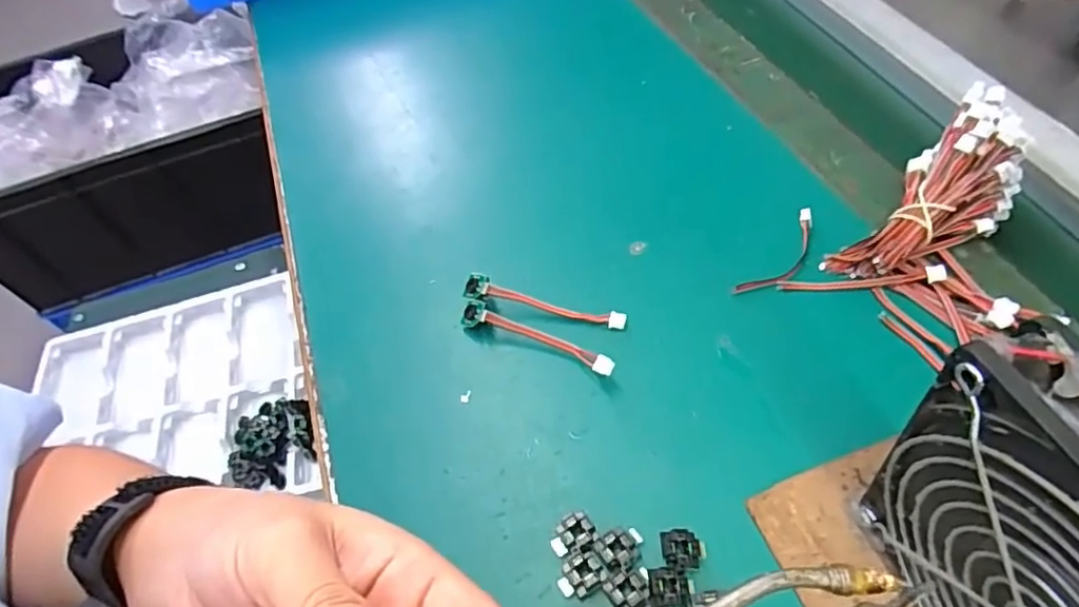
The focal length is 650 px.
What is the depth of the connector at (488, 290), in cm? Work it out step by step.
Endpoints: (465, 285), (626, 317)
Physical size ~ 8.6 cm
Size in the image = sqrt((626 - 465)**2 + (317 - 285)**2) = 164 px
Depth = focal length * physical size / size in the image = 650 * 8.6 / 164 = 34.1 cm
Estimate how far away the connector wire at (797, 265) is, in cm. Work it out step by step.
Endpoints: (810, 207), (735, 295)
Physical size ~ 6.0 cm
Size in the image = sqrt((810 - 735)**2 + (295 - 207)**2) = 116 px
Depth = focal length * physical size / size in the image = 650 * 6.0 / 116 = 33.6 cm
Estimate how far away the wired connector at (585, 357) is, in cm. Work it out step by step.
Endpoints: (463, 312), (615, 365)
Physical size ~ 8.1 cm
Size in the image = sqrt((615 - 463)**2 + (365 - 312)**2) = 161 px
Depth = focal length * physical size / size in the image = 650 * 8.1 / 161 = 32.7 cm
